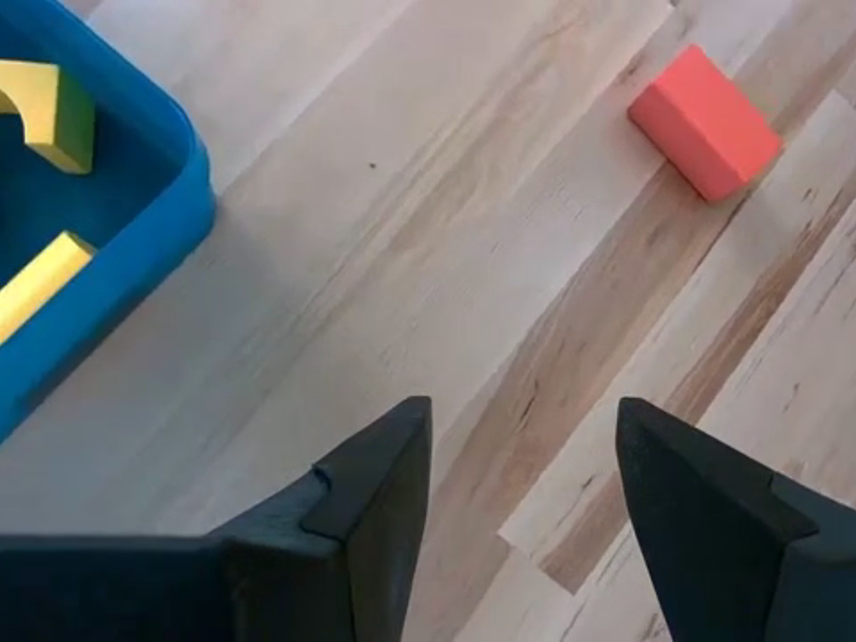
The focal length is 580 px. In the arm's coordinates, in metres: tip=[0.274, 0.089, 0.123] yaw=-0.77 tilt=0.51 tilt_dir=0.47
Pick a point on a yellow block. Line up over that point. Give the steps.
Yellow block: pixel (47, 273)
Where the gripper would land: (448, 412)
Offset right in the image ~ -0.142 m
Offset up in the image ~ 0.047 m
Image right, in the arm's axes = (cos(yaw), sin(yaw)) = (cos(-0.77), sin(-0.77)) = (0.718, -0.696)
Image up, in the arm's axes = (-sin(yaw), cos(yaw)) = (0.696, 0.718)
Move = offset right * image right + offset up * image up = -0.142 * (0.718, -0.696) + 0.047 * (0.696, 0.718) = (-0.069, 0.133) m
New position = tip + move = (0.274, 0.089) + (-0.069, 0.133) = (0.205, 0.222) m
Distance to move = sqrt((-0.069)**2 + 0.133**2) = 0.150 m
Lined up before moving (within 0.02 m)? 0.150 >= 0.02, so no
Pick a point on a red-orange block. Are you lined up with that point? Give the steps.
Red-orange block: pixel (694, 113)
Where the gripper would land: (448, 412)
Offset right in the image ~ 0.102 m
Offset up in the image ~ 0.128 m
Image right, in the arm's axes = (cos(yaw), sin(yaw)) = (cos(-0.77), sin(-0.77)) = (0.718, -0.696)
Image up, in the arm's axes = (-sin(yaw), cos(yaw)) = (0.696, 0.718)
Move = offset right * image right + offset up * image up = 0.102 * (0.718, -0.696) + 0.128 * (0.696, 0.718) = (0.162, 0.021) m
New position = tip + move = (0.274, 0.089) + (0.162, 0.021) = (0.436, 0.110) m
Distance to move = sqrt(0.162**2 + 0.021**2) = 0.163 m
Lined up (within 0.02 m)? 0.163 >= 0.02, so no
